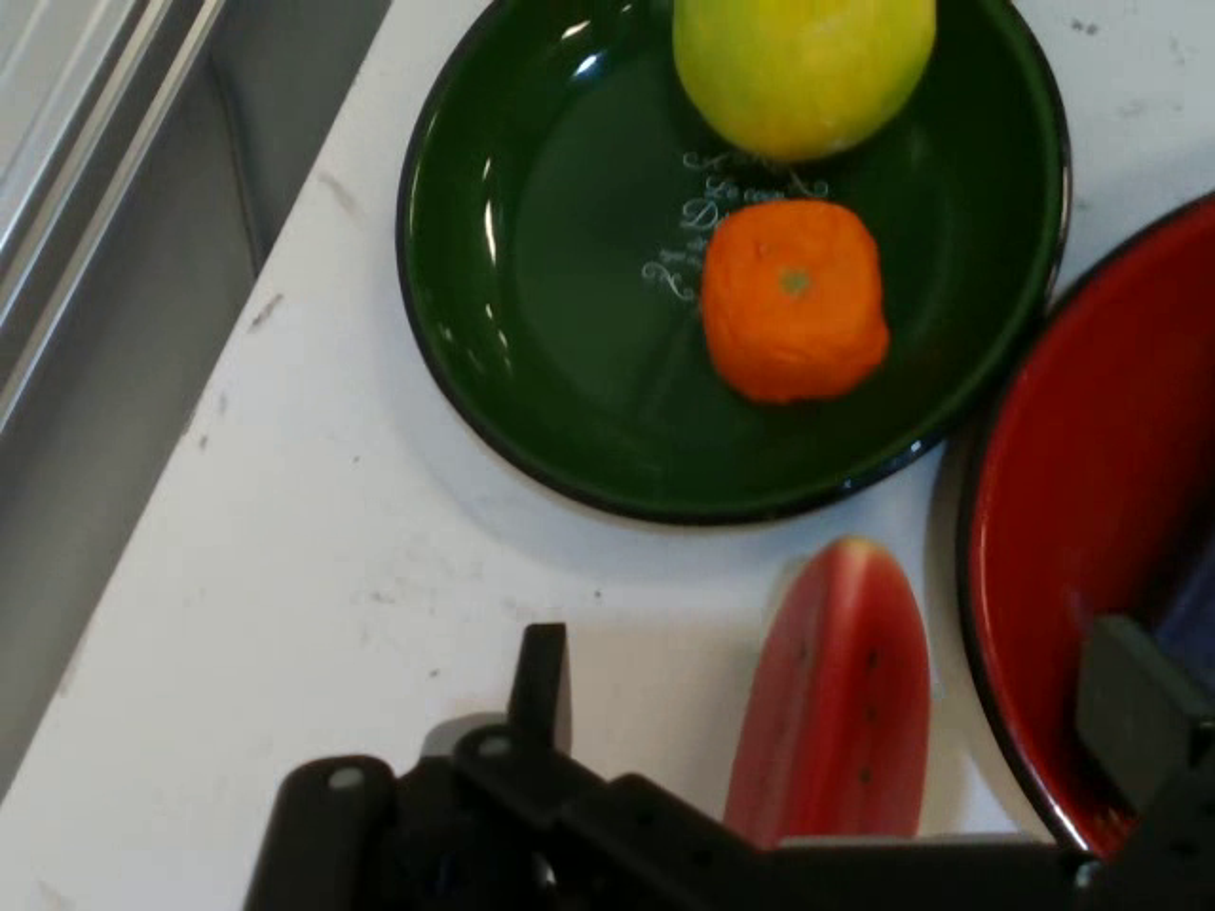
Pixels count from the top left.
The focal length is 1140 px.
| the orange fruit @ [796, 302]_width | 56 millimeters. |
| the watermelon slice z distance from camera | 289 millimeters. |
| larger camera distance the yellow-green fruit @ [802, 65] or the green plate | The green plate. |
